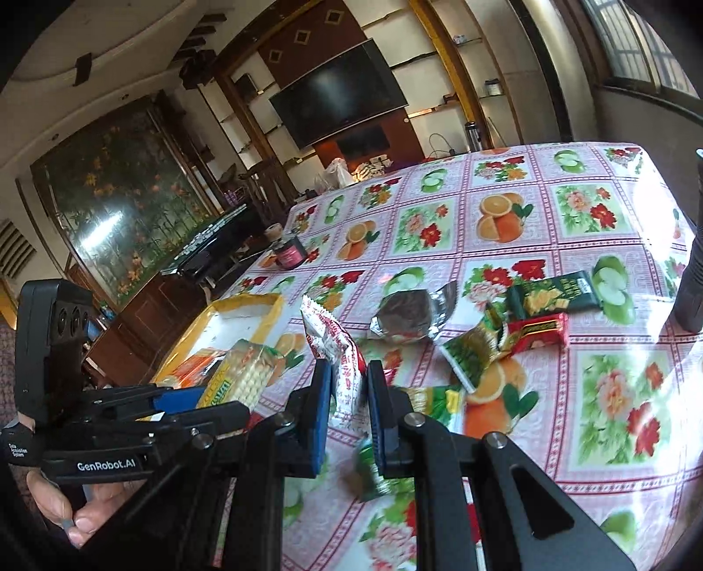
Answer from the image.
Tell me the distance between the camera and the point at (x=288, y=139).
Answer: About 2.49 metres.
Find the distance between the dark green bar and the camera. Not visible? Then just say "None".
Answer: I'd estimate 0.20 metres.
